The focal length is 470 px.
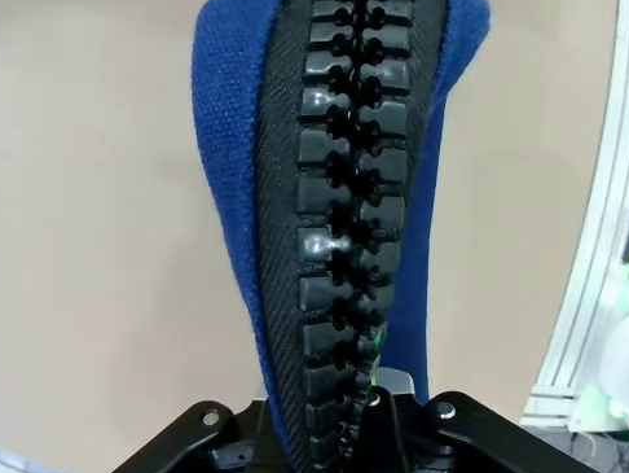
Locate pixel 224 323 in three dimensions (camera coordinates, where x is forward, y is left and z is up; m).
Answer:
(0.345, 0.068, -0.065)

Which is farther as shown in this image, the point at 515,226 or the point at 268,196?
the point at 515,226

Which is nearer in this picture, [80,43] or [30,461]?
[80,43]

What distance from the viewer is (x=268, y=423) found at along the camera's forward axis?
104mm

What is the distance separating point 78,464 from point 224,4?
0.410 metres

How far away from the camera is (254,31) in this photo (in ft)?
0.248

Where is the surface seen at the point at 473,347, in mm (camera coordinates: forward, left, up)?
(370, -131, -94)

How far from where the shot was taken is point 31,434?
13.38 inches

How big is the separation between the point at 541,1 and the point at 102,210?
0.398 metres

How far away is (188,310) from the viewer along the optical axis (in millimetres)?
341

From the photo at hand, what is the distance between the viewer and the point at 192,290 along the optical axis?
339mm

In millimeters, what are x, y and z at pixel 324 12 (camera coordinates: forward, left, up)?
(74, -1, 38)

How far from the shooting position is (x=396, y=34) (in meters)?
0.071

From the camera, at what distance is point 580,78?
349 millimetres

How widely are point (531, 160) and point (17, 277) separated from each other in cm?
42.9

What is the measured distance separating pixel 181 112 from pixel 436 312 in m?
0.248

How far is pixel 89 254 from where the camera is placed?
0.328 m

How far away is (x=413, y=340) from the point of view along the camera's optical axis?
128 mm

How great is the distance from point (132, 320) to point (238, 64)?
1.003 feet

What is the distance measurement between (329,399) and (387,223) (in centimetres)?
3.3

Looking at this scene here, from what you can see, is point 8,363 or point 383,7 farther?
point 8,363

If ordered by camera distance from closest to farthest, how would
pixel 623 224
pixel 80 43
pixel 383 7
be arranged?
pixel 383 7
pixel 80 43
pixel 623 224

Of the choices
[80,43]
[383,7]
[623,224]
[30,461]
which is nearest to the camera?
[383,7]
